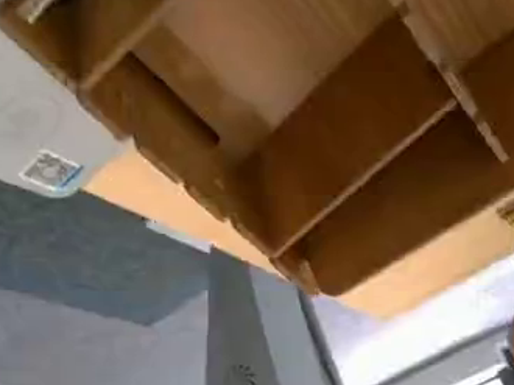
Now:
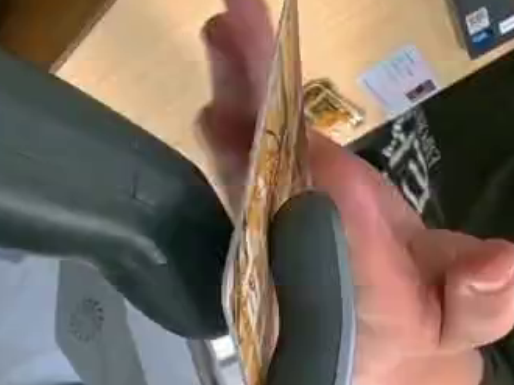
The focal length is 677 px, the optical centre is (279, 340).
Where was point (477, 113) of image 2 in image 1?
out of view
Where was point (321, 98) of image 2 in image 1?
out of view
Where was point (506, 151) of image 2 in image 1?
out of view
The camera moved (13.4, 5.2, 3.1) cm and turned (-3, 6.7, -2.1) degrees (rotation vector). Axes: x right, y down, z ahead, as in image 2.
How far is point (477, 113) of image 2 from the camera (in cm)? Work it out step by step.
Match in image 1: out of view, so can't triangulate
Estimated depth ≈ 79.0 cm
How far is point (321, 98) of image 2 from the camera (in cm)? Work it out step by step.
Match in image 1: out of view, so can't triangulate
Estimated depth ≈ 56.7 cm
